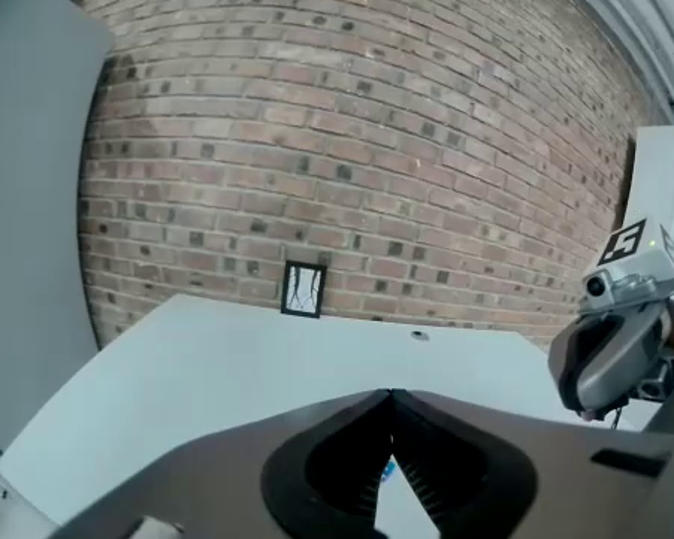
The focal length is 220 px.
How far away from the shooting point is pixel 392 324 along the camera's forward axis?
66.8cm

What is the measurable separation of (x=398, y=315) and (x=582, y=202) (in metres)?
0.934

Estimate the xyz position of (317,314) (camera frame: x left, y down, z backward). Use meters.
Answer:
(0.057, 0.127, -0.642)

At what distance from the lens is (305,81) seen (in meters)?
0.500

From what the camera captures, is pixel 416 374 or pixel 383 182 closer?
pixel 416 374

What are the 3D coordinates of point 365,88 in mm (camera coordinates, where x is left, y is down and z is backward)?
(-54, -478, -506)

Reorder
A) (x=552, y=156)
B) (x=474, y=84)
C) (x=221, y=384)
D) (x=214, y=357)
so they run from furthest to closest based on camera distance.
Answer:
(x=552, y=156) → (x=474, y=84) → (x=214, y=357) → (x=221, y=384)

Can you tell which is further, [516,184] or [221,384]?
[516,184]

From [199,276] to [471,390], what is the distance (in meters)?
0.773

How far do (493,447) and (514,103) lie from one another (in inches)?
35.98

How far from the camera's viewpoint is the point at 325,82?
1.646 ft

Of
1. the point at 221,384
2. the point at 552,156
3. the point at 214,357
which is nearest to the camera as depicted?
the point at 221,384

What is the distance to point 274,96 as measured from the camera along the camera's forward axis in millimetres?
510

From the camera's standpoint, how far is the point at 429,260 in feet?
2.116

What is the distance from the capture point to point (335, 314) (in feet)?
2.237

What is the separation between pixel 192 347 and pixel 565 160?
1.306 metres

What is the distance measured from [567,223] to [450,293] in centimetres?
61.2

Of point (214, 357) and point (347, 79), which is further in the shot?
point (347, 79)

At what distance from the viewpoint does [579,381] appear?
0.074m

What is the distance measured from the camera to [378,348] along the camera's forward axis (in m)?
0.542

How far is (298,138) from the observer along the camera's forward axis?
0.543 meters

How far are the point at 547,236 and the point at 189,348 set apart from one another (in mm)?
1165

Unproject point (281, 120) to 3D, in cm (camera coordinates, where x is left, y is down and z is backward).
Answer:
(15.3, -37.8, -52.9)
